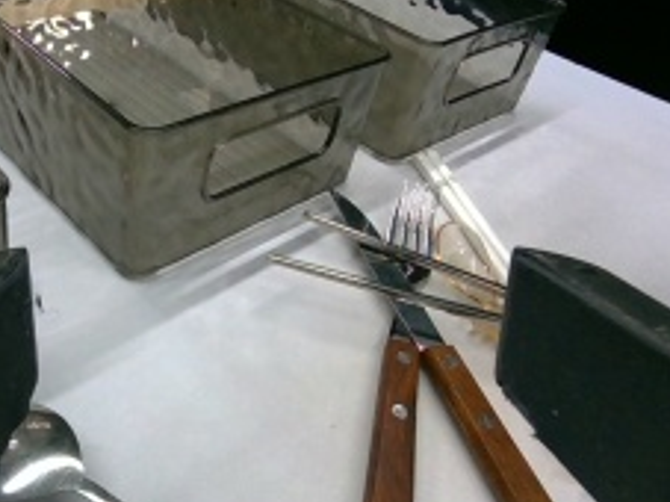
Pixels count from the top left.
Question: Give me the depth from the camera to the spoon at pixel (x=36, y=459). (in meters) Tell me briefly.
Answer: The spoon at pixel (x=36, y=459) sits 0.183 meters from the camera.

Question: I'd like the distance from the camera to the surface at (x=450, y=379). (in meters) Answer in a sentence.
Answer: The z-distance from the camera to the surface at (x=450, y=379) is 0.258 meters.

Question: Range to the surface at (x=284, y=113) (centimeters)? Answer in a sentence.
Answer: In camera coordinates, the surface at (x=284, y=113) has a depth of 27.5 centimeters.

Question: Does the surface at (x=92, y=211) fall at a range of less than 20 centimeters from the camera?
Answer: nope

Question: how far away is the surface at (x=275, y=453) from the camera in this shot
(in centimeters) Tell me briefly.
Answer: The surface at (x=275, y=453) sits 22.5 centimeters from the camera.

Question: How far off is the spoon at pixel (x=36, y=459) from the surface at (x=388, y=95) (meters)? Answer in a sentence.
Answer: Measured point to point, the surface at (x=388, y=95) and the spoon at pixel (x=36, y=459) are 0.270 meters apart.

